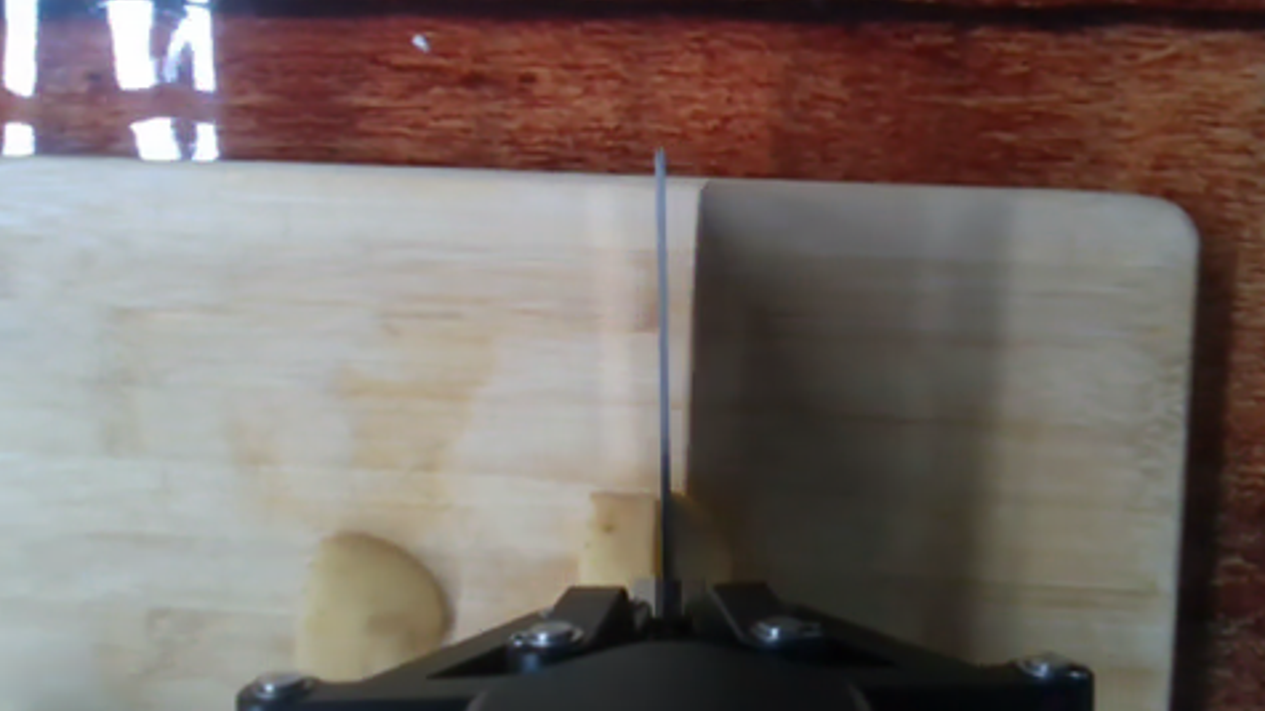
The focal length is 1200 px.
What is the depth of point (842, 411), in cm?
30.1
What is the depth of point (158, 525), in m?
0.32
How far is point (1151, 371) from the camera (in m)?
0.29
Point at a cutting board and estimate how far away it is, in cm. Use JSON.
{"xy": [241, 360], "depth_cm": 31.2}
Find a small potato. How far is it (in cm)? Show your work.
Location: (376, 613)
Edges: (304, 599), (445, 627)
Apparent size = sqrt((445 - 304)^2 + (627 - 599)^2) = 144 px
Actual size ≈ 3.6 cm
Depth = focal length * actual size / apparent size = 1200 * 3.6 / 144 = 30.0 cm
